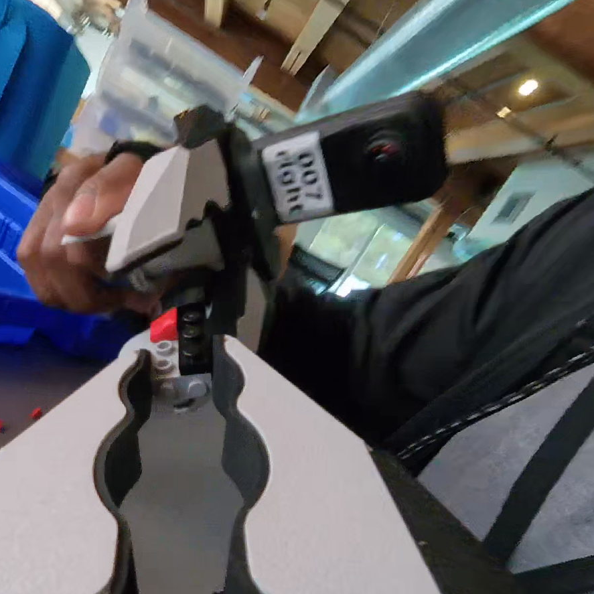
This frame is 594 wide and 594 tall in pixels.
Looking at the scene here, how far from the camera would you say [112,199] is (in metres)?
0.206

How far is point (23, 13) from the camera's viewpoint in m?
0.593

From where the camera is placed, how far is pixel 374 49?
481.2cm

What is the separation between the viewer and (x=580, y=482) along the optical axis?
258 mm

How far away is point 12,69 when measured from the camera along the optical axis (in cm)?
59.2

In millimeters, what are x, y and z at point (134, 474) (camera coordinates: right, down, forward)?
(-34, 37, 103)

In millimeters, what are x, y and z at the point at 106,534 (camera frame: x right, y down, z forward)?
(-28, 35, 70)

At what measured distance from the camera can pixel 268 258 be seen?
270 millimetres

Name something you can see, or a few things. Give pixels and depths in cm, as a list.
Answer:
- white label [297, 179]: 29.2 cm

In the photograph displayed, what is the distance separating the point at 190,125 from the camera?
0.702 feet

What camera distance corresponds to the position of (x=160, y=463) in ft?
1.227
